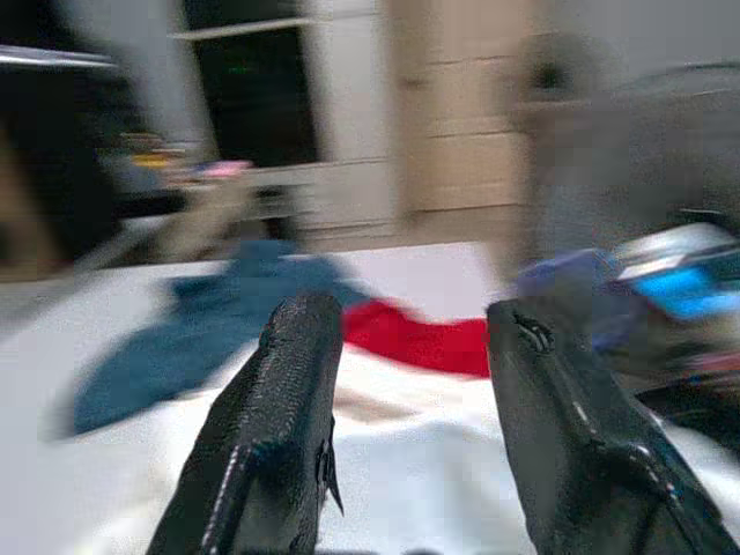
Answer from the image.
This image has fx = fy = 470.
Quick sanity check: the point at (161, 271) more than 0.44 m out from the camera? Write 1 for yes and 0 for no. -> 1
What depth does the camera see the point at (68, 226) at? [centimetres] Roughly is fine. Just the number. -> 87
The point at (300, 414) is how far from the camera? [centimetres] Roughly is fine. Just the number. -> 6
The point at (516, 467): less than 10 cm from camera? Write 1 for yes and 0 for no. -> 1
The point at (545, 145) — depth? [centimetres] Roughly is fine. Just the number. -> 92
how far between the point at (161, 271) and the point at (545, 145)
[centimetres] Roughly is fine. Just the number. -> 76
